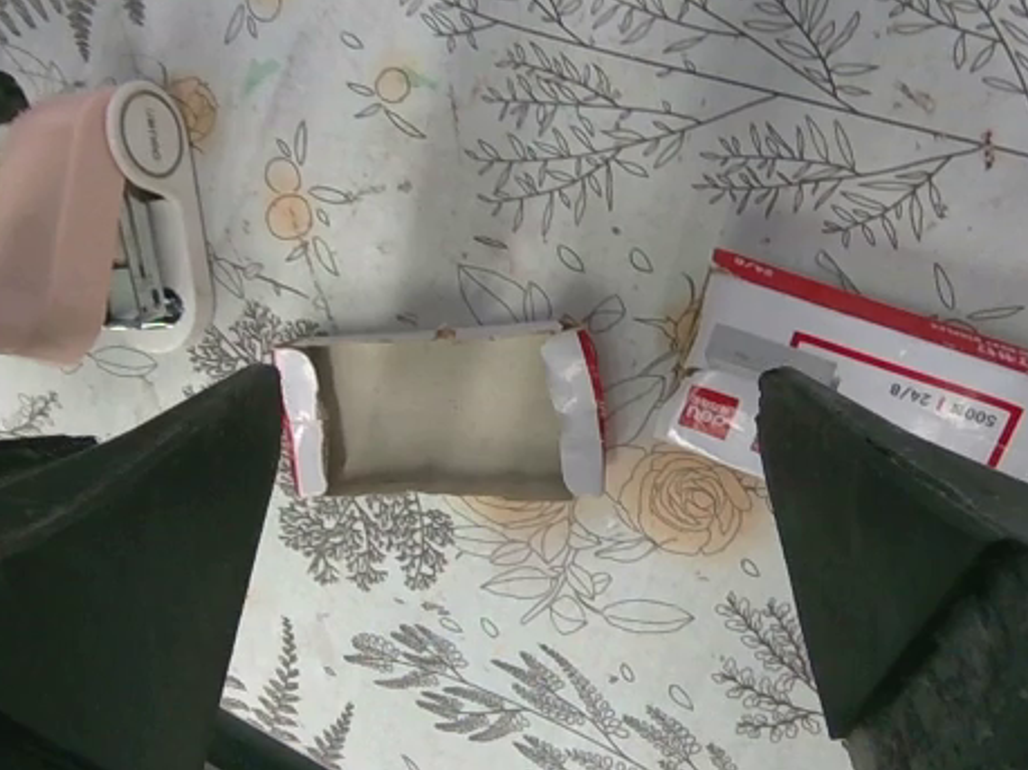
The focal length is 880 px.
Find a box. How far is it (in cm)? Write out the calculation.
Pixel: (472, 411)
Endpoints: (438, 331), (438, 492)
Apparent size = 492 − 331 = 161 px
Real size ≈ 3.9 cm
Distance from the camera = focal length × real size / apparent size = 880 × 3.9 / 161 = 21.3 cm
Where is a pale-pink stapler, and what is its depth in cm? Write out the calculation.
Pixel: (93, 259)
Endpoints: (67, 96), (96, 339)
Apparent size = √((96 − 67)² + (339 − 96)²) = 245 px
Real size ≈ 5.5 cm
Distance from the camera = focal length × real size / apparent size = 880 × 5.5 / 245 = 19.8 cm
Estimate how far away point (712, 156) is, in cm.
18.3
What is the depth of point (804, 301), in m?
0.17
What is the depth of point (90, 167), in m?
0.19
